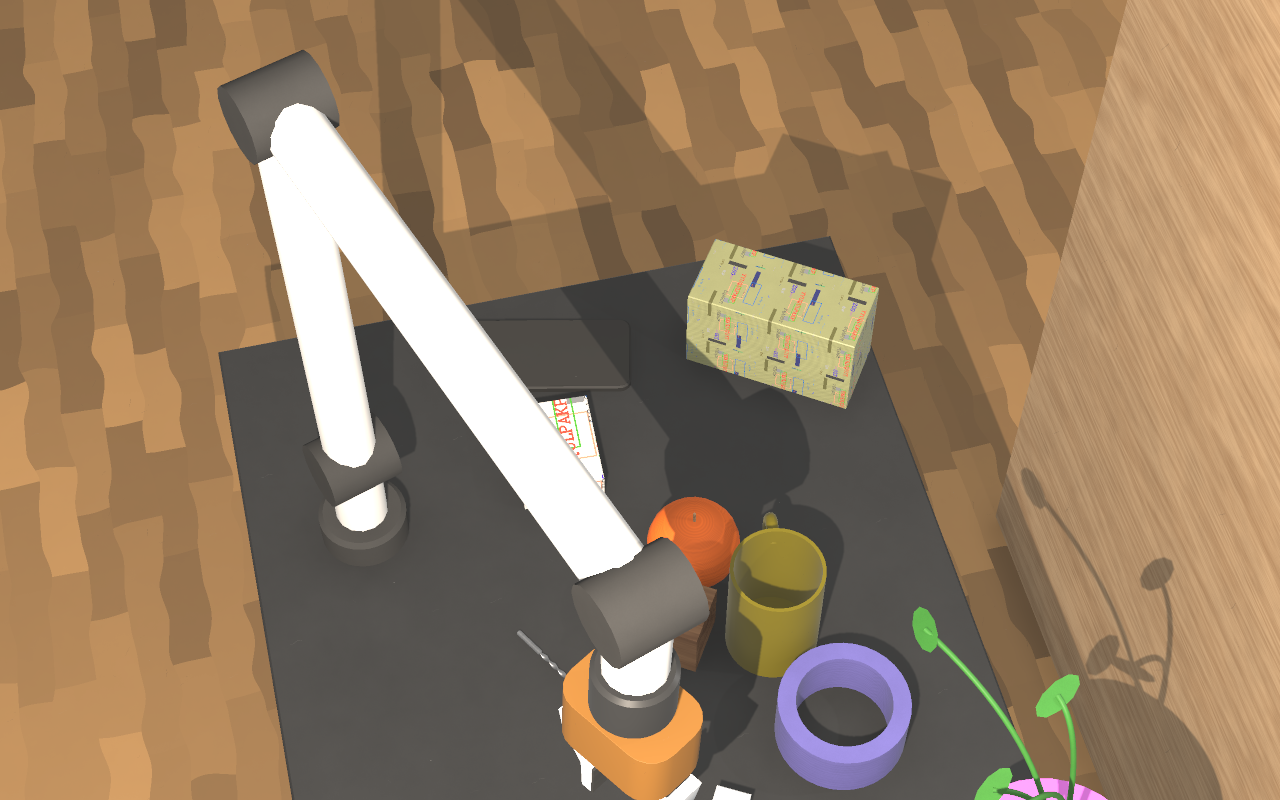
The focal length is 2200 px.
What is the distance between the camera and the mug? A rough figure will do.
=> Approx. 1.8 m.
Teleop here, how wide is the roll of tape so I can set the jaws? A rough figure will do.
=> Approx. 0.1 m.
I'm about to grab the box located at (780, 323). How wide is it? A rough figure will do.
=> Approx. 0.1 m.
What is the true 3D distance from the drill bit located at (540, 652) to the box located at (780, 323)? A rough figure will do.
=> Approx. 0.3 m.
